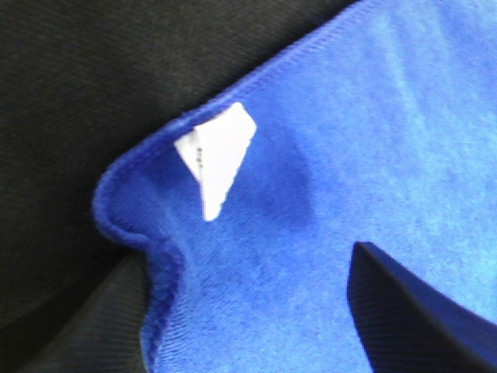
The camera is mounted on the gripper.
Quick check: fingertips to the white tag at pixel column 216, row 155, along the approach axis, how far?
15 millimetres
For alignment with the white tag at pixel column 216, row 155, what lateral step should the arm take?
10 millimetres left
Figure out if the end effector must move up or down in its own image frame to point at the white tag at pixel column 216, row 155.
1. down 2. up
2.
